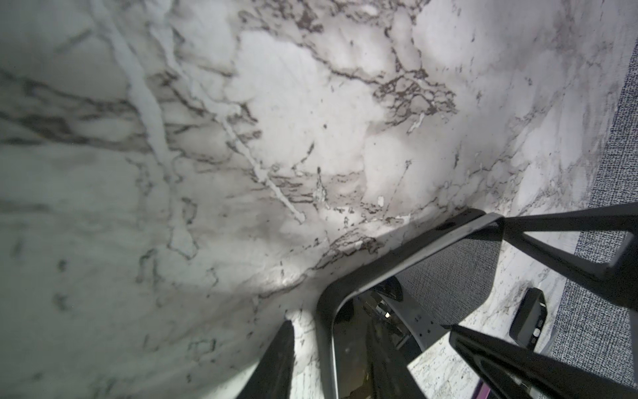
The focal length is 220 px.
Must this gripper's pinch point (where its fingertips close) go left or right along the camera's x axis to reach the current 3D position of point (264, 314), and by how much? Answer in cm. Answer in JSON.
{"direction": "left", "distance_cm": 2.5}

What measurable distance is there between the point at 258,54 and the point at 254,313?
0.280ft

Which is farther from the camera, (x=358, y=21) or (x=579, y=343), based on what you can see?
(x=579, y=343)

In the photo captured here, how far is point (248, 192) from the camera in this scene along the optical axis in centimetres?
7.7

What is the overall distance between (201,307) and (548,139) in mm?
338

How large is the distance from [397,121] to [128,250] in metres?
0.113

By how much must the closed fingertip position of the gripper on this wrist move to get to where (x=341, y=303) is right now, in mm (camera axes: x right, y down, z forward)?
(7, -12, 0)

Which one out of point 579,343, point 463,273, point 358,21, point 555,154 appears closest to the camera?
point 358,21

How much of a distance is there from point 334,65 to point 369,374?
0.098m

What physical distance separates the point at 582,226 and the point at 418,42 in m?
0.142

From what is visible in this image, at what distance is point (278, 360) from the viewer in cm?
6.8

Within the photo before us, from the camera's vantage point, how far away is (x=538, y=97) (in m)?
0.200

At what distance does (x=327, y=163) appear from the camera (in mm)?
92

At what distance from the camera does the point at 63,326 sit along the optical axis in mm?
57

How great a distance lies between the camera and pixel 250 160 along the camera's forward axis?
7.5 centimetres

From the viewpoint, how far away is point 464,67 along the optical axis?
0.130 metres

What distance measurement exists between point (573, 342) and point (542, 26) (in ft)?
2.297

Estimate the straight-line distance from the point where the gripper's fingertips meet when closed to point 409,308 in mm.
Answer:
65

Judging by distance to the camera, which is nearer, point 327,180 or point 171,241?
point 171,241

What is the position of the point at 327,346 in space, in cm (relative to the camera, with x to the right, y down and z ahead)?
(0.0, 5.9, 9.9)

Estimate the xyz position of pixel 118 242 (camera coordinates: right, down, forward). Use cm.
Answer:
(-5.7, 1.0, 6.0)

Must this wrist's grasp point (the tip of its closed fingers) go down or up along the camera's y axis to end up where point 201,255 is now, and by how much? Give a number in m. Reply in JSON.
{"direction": "up", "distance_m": 0.035}

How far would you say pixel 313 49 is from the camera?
0.260 ft

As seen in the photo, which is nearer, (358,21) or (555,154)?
(358,21)

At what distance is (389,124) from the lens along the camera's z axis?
4.20 inches

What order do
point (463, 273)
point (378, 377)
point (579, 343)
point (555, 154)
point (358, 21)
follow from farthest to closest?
1. point (579, 343)
2. point (555, 154)
3. point (463, 273)
4. point (358, 21)
5. point (378, 377)

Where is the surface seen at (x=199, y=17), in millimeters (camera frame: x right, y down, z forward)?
(-35, -47, 60)
